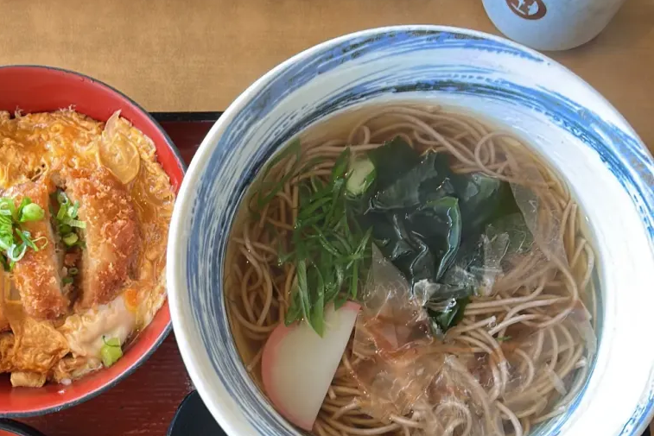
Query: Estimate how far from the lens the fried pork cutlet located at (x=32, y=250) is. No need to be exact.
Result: It's 0.46 metres away.
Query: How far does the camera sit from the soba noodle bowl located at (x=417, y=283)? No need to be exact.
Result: Looks like 0.45 metres.
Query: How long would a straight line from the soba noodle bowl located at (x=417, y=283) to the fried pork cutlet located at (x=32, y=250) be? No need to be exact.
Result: Around 0.16 metres, point to point.
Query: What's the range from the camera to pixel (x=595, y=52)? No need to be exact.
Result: Maybe 0.51 metres.
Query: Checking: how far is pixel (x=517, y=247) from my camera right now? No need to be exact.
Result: Maybe 0.45 metres.
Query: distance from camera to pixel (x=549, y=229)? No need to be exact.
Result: I'd say 0.45 metres.
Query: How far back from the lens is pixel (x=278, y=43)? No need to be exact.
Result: It's 0.51 metres away.
